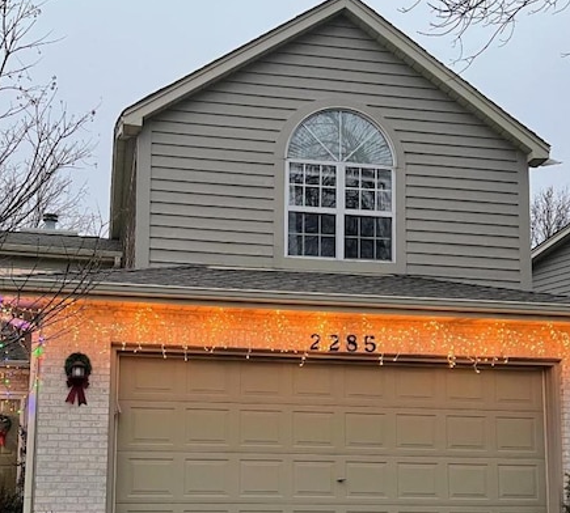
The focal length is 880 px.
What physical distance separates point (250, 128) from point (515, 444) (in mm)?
4974

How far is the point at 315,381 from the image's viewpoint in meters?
9.54

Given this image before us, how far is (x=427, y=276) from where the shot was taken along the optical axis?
11246 mm

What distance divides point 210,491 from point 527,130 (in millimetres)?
6402

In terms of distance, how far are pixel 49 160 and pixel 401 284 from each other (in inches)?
184

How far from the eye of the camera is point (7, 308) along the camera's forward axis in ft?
26.8

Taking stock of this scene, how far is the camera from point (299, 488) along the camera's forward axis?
9.28 m

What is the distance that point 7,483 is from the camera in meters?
11.1

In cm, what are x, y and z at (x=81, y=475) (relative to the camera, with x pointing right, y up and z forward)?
(-200, -216, 849)

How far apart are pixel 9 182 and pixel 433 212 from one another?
5635mm

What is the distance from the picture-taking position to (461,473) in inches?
381

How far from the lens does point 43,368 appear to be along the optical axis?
8.58 m

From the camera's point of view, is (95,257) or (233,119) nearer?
(95,257)

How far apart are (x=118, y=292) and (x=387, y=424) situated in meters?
3.33

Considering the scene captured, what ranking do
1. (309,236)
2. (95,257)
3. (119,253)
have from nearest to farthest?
(95,257)
(309,236)
(119,253)

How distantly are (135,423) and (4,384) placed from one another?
638 centimetres

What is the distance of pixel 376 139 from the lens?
455 inches

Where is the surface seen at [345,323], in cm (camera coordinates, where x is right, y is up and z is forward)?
(65, -73, 952)

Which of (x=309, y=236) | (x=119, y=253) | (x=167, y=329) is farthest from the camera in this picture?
(x=119, y=253)

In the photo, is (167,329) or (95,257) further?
(167,329)

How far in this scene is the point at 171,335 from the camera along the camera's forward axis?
29.7ft

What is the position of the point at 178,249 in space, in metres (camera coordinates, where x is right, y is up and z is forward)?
(-1.29, 0.09, 10.65)

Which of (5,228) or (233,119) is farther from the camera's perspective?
(233,119)
